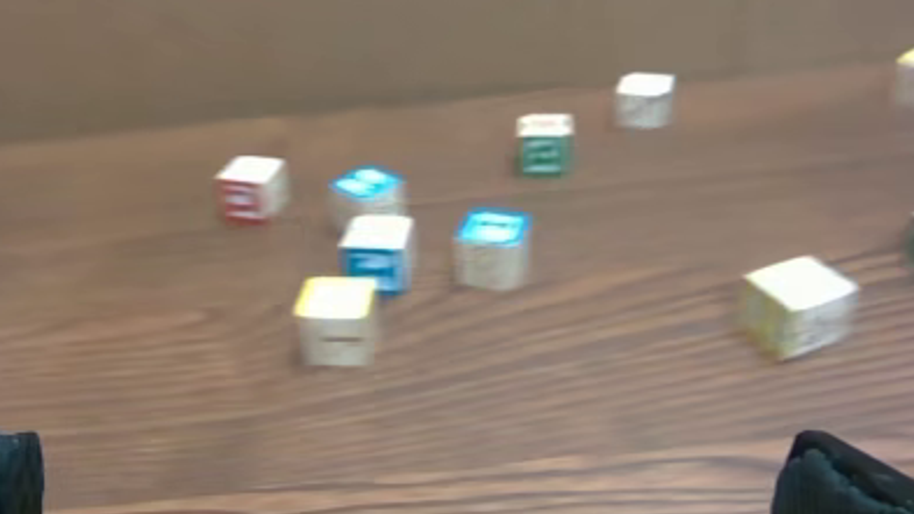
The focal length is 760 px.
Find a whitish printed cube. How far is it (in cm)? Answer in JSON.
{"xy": [801, 296], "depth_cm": 32.6}
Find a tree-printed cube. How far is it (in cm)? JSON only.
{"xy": [547, 131], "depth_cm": 48.5}
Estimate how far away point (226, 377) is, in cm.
35.4
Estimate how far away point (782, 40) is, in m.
0.607
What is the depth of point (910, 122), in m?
0.506
